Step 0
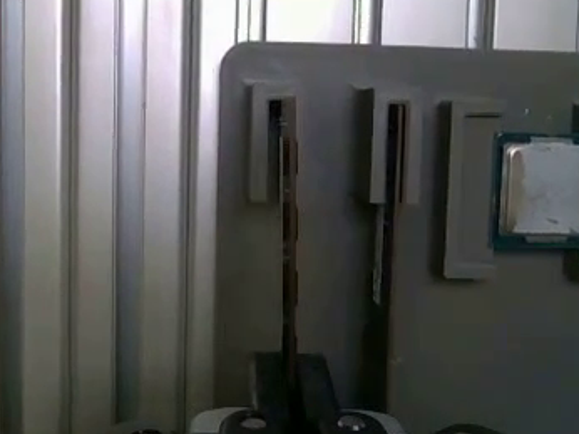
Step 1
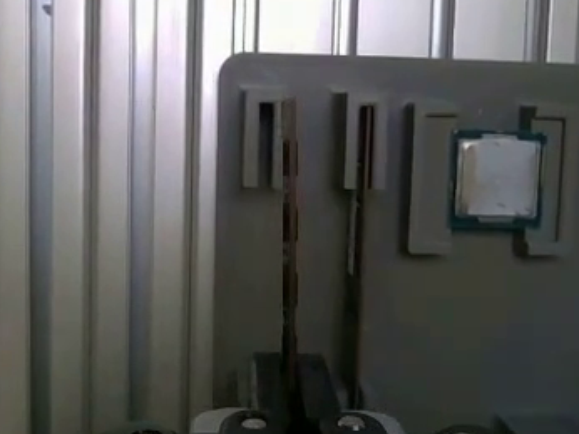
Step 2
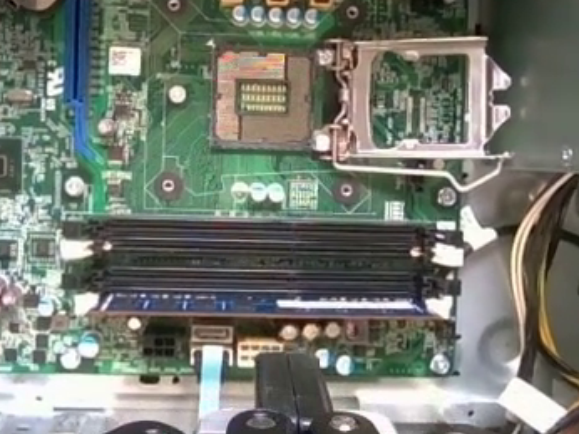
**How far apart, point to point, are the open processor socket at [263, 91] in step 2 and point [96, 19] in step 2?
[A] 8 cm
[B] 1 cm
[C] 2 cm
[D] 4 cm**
[A] 8 cm

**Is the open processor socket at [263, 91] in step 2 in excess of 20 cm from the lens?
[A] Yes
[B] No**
[A] Yes

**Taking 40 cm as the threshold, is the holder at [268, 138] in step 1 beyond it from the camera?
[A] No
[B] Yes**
[A] No

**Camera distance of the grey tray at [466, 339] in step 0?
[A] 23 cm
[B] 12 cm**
[A] 23 cm

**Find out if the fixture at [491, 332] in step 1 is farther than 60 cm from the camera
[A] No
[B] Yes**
[A] No

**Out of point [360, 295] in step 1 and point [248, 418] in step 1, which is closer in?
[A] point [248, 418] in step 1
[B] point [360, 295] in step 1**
[A] point [248, 418] in step 1

